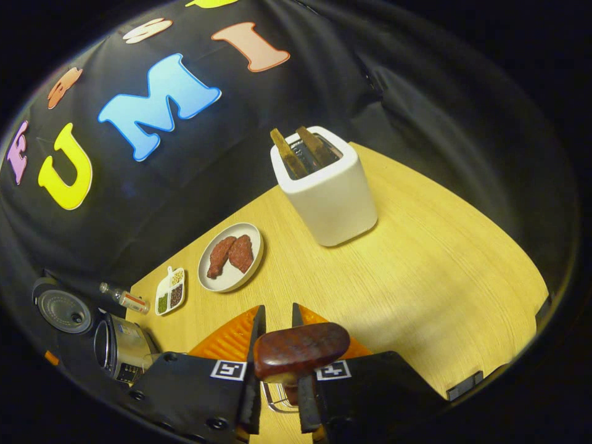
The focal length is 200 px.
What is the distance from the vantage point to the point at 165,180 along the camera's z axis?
546 mm

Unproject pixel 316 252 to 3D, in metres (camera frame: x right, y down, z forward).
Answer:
(0.039, 0.067, 0.379)

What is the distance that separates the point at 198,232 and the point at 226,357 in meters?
0.703

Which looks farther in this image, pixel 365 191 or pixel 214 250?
pixel 214 250

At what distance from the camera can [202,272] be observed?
463 millimetres

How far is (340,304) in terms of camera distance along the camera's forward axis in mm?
281

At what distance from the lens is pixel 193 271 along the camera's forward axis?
0.520m

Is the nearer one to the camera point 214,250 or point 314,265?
point 314,265

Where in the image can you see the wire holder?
[275,398]

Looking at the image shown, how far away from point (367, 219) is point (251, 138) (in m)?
0.488

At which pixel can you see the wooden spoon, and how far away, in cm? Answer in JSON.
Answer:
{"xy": [300, 349], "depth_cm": 6.6}

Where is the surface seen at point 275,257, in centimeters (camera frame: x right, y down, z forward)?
(-4.4, 8.7, 42.0)

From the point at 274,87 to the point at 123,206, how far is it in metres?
0.714

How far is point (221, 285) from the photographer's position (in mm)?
422

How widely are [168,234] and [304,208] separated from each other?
2.009ft

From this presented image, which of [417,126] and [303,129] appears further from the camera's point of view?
[417,126]

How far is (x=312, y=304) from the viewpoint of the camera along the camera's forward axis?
303mm

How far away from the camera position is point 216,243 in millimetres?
528

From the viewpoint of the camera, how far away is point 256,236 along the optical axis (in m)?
0.474
